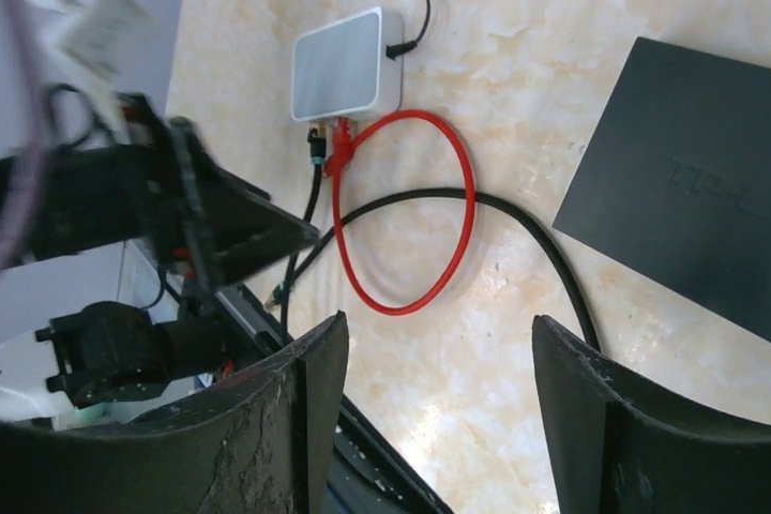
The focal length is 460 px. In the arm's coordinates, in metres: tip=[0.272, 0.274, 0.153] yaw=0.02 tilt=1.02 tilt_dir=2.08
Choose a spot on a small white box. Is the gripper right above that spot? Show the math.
Small white box: pixel (346, 77)
Going straight down, the gripper lands at: (593, 294)
Gap right in the image ≈ -0.174 m
Gap up in the image ≈ 0.152 m
Image right, in the arm's axes = (cos(yaw), sin(yaw)) = (cos(0.02), sin(0.02)) = (1.000, 0.020)
Image up, in the arm's axes = (-sin(yaw), cos(yaw)) = (-0.020, 1.000)
Move = gap right × image right + gap up × image up = -0.174 × (1.000, 0.020) + 0.152 × (-0.020, 1.000) = (-0.177, 0.149) m
Target = tip + move = (0.272, 0.274) + (-0.177, 0.149) = (0.095, 0.423) m
Distance to move = √((-0.177)² + 0.149²) = 0.231 m
Lined up (within 0.02 m)? 0.231 ≥ 0.02, so no
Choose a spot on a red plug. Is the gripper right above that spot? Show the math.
Red plug: pixel (343, 145)
Going straight down, the gripper lands at: (593, 294)
Gap right in the image ≈ -0.194 m
Gap up in the image ≈ 0.108 m
Image right, in the arm's axes = (cos(yaw), sin(yaw)) = (cos(0.02), sin(0.02)) = (1.000, 0.020)
Image up, in the arm's axes = (-sin(yaw), cos(yaw)) = (-0.020, 1.000)
Move = gap right × image right + gap up × image up = -0.194 × (1.000, 0.020) + 0.108 × (-0.020, 1.000) = (-0.196, 0.104) m
Target = tip + move = (0.272, 0.274) + (-0.196, 0.104) = (0.076, 0.378) m
Distance to move = √((-0.196)² + 0.104²) = 0.222 m
Lined up (within 0.02 m)? 0.222 ≥ 0.02, so no
